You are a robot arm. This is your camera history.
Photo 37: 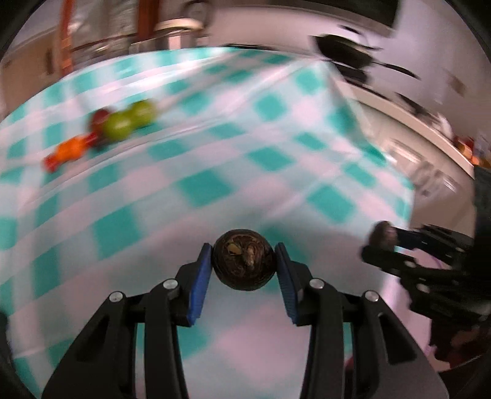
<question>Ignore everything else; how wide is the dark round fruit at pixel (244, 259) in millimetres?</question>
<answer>Looks like 38mm.</answer>
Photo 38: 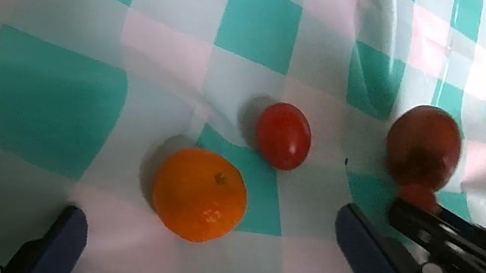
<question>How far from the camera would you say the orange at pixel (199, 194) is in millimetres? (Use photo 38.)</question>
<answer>Around 116mm.</answer>
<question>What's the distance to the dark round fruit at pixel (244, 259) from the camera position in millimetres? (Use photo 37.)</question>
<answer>105mm.</answer>
